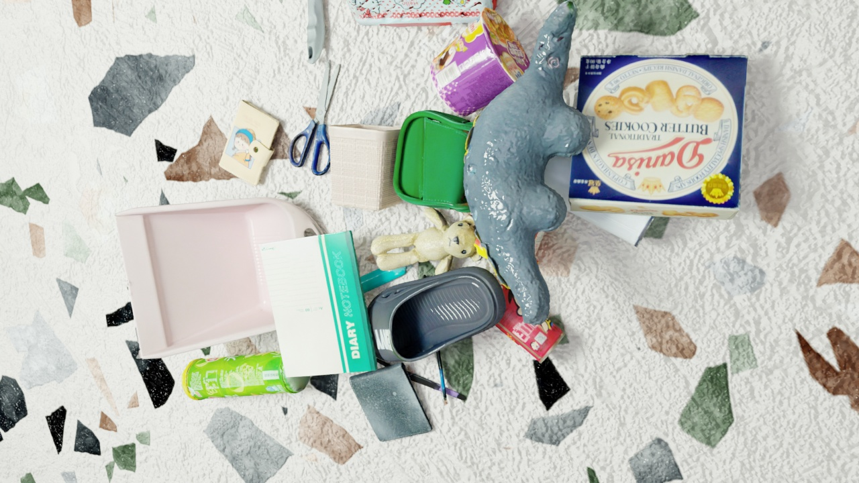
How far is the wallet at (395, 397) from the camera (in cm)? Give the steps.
Edge pixels: (374, 370), (405, 437)
True size ~ 11.2 cm
Size in pixels = sqrt((405 - 374)**2 + (437 - 370)**2) = 74 px
Focal length ~ 620 px
Depth = focal length * true size / size in pixels = 620 * 11.2 / 74 = 93.8 cm
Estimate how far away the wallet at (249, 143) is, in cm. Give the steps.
Edge pixels: (262, 110), (238, 178)
True size ~ 11.3 cm
Size in pixels = sqrt((262 - 238)**2 + (178 - 110)**2) = 72 px
Depth = focal length * true size / size in pixels = 620 * 11.3 / 72 = 97.3 cm
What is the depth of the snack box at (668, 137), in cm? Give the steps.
Edge pixels: (572, 159), (741, 159)
True size ~ 19.3 cm
Size in pixels = 741 - 572 = 169 px
Depth = focal length * true size / size in pixels = 620 * 19.3 / 169 = 70.8 cm
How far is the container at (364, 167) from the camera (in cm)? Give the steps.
Edge pixels: (364, 124), (364, 209)
True size ~ 11.9 cm
Size in pixels = 209 - 124 = 85 px
Depth = focal length * true size / size in pixels = 620 * 11.9 / 85 = 86.8 cm
